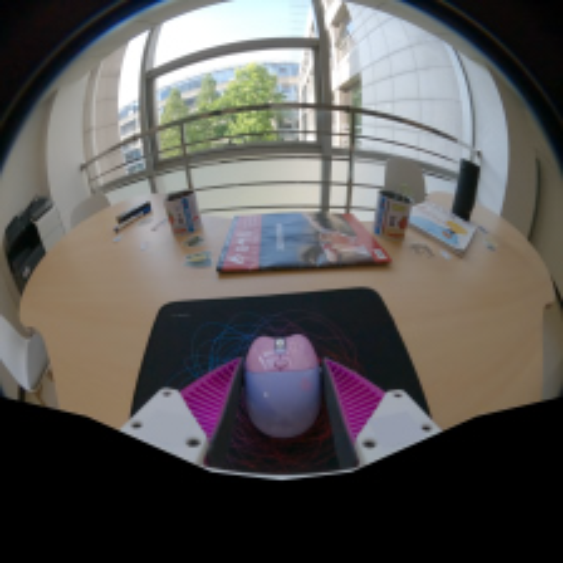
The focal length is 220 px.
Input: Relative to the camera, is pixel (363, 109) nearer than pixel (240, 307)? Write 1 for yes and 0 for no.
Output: 0
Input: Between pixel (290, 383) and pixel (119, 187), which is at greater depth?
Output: My answer is pixel (119, 187).
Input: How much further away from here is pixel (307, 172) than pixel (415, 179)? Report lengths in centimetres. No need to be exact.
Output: Looks like 47 centimetres.
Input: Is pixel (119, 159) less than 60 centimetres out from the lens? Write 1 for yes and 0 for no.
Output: 0
